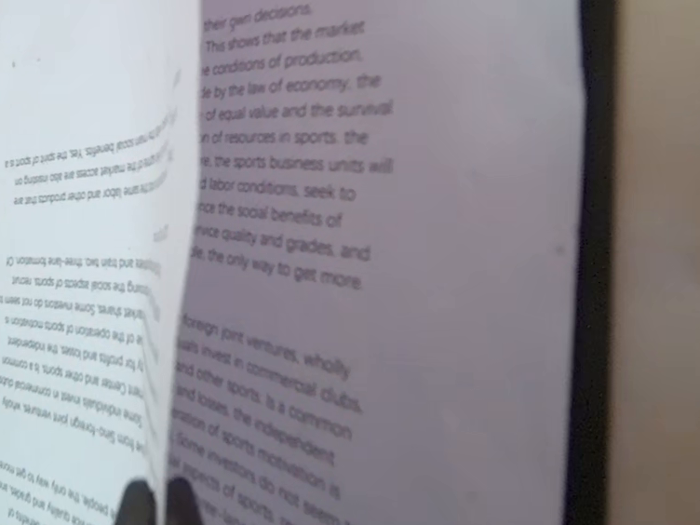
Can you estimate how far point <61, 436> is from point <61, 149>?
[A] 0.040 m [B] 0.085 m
B
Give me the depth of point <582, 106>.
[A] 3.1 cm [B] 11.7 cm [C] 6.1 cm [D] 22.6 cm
B
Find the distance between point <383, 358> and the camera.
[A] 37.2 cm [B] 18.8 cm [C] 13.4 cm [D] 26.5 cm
C
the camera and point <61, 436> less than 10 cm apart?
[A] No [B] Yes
A
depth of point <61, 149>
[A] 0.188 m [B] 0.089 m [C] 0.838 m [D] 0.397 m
A
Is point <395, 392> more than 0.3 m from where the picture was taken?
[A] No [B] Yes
A
